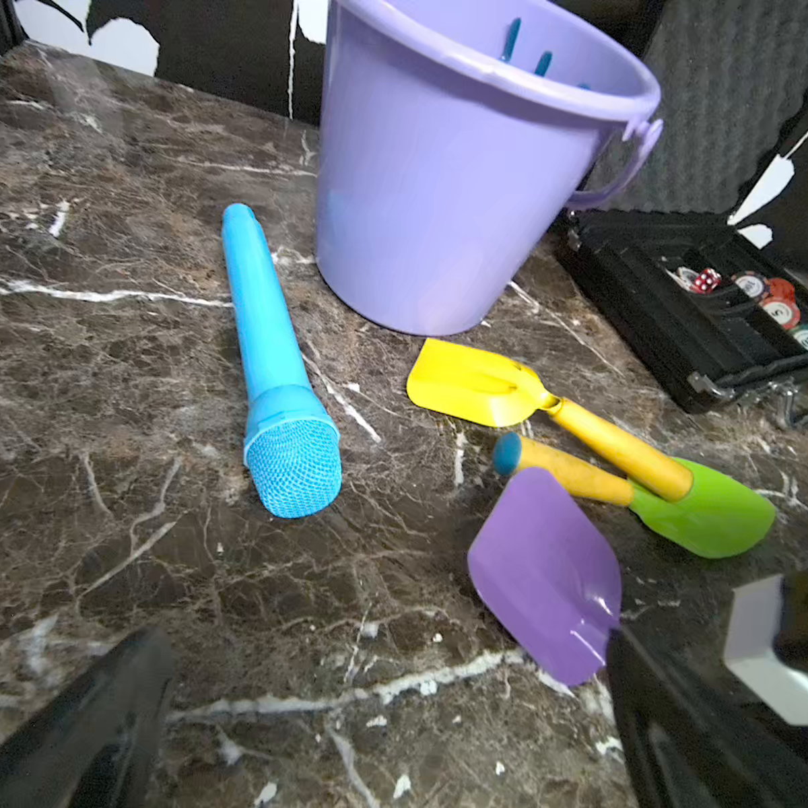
1. How far left or right should I steer the arm to line up with the light-blue toy microphone @ (x=272, y=362)? I need it in millimeters. Count right as positive.
-61
2. Report the distance the light-blue toy microphone @ (x=272, y=362) lies ahead of the fingertips along the gripper's heading. I need it in millimeters.
163
